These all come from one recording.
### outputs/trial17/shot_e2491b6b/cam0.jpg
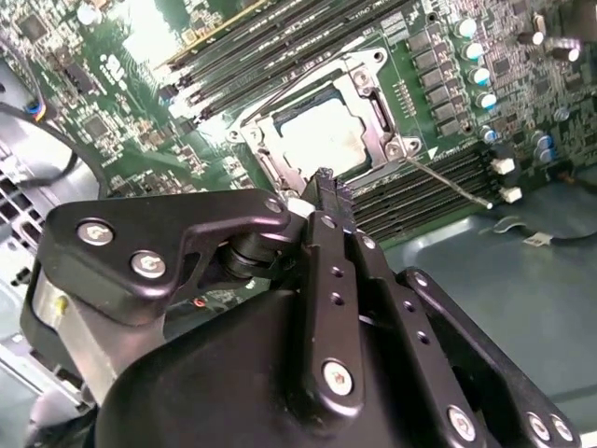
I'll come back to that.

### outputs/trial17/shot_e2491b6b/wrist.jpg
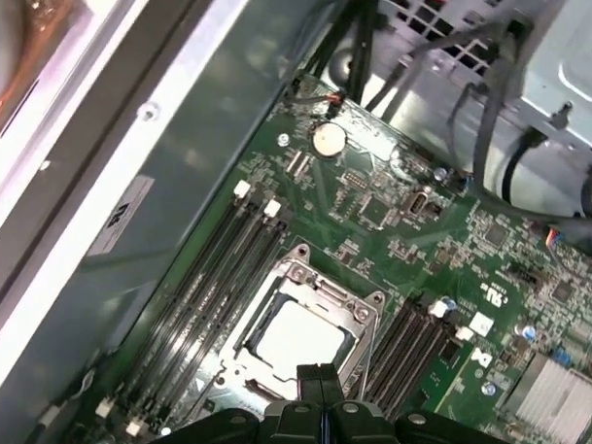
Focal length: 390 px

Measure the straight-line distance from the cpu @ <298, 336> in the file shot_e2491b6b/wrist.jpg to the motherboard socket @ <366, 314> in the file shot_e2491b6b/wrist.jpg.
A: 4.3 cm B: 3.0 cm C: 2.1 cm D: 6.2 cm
A
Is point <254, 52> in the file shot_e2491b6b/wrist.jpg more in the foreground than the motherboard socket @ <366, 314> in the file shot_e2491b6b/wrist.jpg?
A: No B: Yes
B
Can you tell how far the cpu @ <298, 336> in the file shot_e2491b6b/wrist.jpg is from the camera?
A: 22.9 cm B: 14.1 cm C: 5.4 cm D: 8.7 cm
A
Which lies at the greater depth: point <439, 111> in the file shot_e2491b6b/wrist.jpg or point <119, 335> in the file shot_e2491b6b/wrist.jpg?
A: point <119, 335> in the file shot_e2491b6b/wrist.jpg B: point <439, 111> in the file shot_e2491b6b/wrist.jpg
B
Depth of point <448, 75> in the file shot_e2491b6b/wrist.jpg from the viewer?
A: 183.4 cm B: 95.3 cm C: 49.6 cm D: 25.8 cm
D
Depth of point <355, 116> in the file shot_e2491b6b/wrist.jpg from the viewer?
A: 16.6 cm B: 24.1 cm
B
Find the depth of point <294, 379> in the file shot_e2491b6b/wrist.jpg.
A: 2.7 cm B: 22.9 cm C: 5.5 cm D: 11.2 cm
B
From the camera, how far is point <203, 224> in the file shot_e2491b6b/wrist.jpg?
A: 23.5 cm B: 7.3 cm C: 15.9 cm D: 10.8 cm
A
